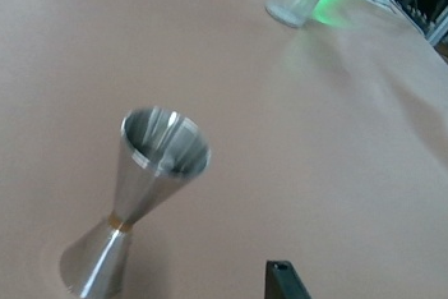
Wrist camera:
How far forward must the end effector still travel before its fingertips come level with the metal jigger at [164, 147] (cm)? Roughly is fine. 10 centimetres.
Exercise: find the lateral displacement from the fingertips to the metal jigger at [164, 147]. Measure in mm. Best guess: 16 millimetres to the right.
